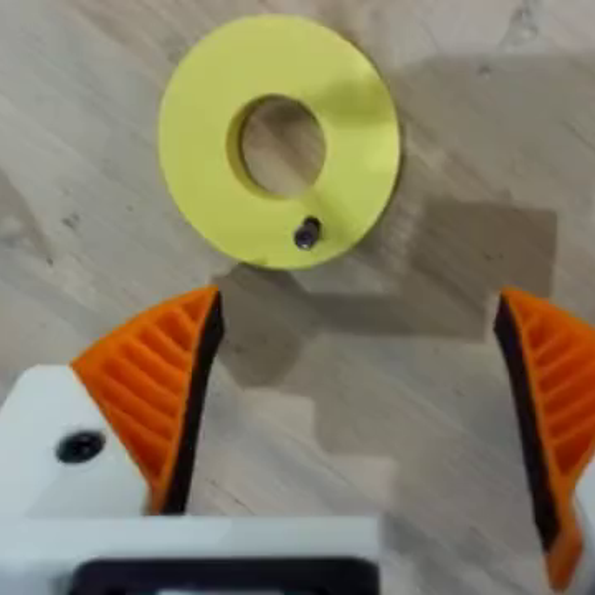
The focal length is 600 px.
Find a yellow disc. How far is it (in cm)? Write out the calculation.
Location: (197, 157)
Endpoints: (157, 142), (400, 142)
Size in the image = 400 - 157 = 243 px
Actual size ≈ 9.1 cm
Depth = focal length · actual size / size in the image = 600 · 9.1 / 243 = 22.5 cm
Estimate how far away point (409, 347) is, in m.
0.253
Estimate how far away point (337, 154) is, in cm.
22.1
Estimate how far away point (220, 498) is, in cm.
28.3
